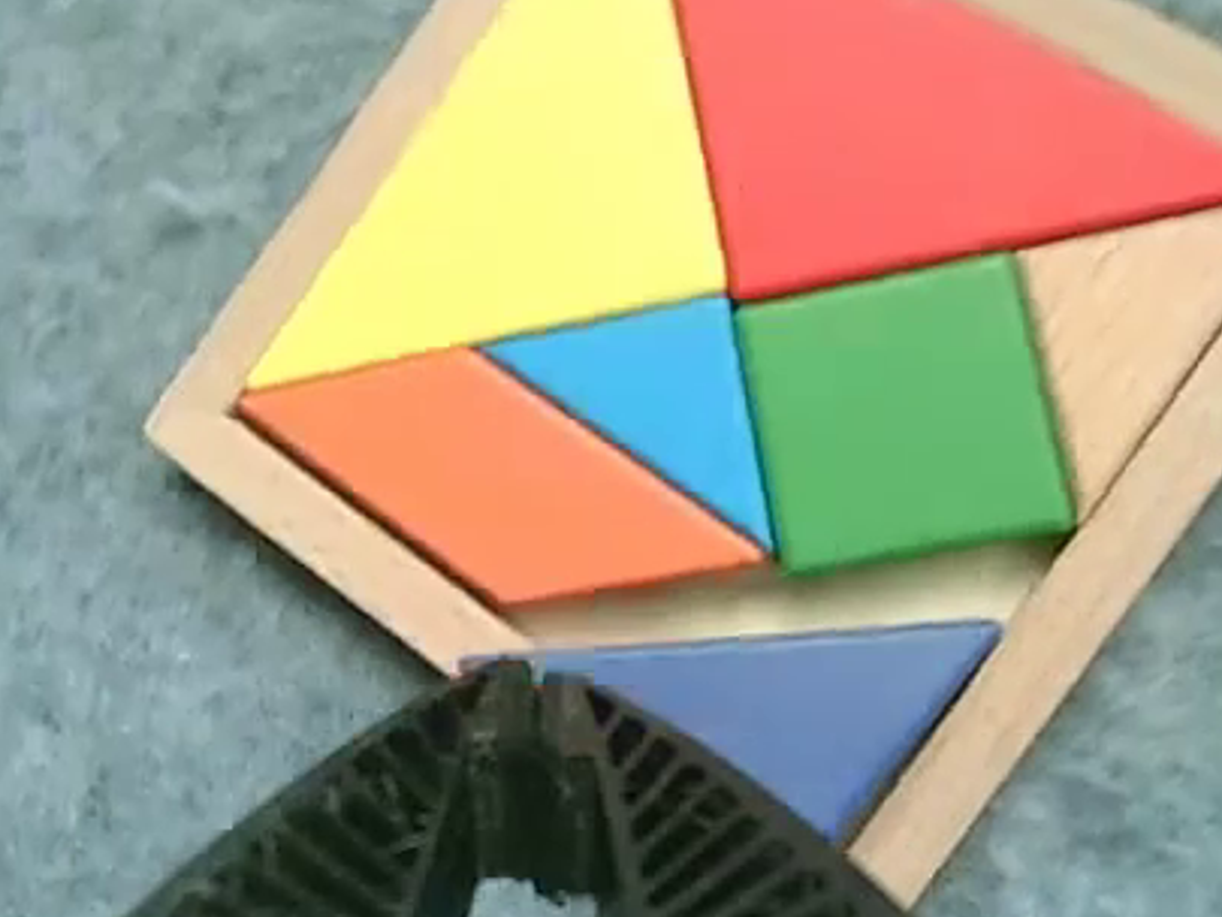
(1) Is it true or false that the indigo triangle at pixel (807, 701) lies on the side of the orange parallelogram opposite the right?
Solution: false
(2) Leave the leftmost of the two items and take the other. Which one gets taken, the orange parallelogram or the indigo triangle at pixel (807, 701)?
Solution: the indigo triangle
(3) Once the picture is rotated 180 degrees, which would have the smaller top-origin y pixel value, the red triangle at pixel (897, 98) or the green square?
Solution: the green square
(4) Suppose the green square gets bumped leftward in the photo. Does that move it toward the centre?
Solution: yes
(5) After rotating the photo 90 degrees clockwise, is the red triangle at pixel (897, 98) higher or lower than the small blue triangle at pixel (671, 381)?
Solution: lower
